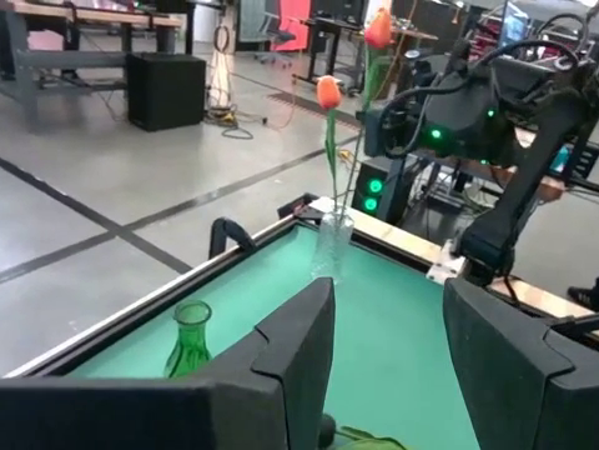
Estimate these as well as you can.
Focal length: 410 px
Figure out the distance from the fingertips to the green vase at (x=189, y=356). Use centimetres.
About 37.5 cm
